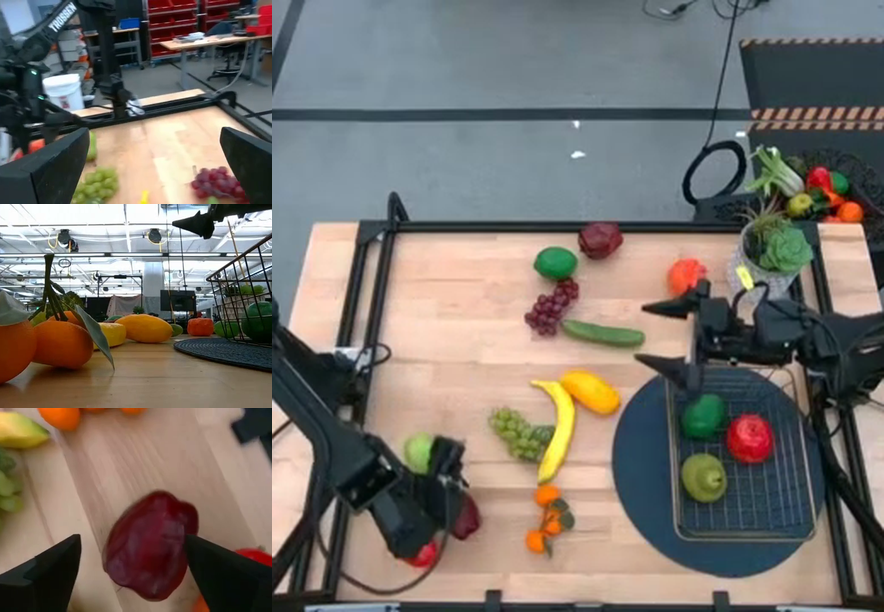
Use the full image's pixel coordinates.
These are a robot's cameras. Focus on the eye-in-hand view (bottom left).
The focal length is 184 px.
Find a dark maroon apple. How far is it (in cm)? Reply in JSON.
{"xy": [150, 544], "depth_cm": 13.6}
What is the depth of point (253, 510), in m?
0.176
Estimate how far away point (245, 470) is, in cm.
18.0
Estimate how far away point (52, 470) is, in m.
0.197
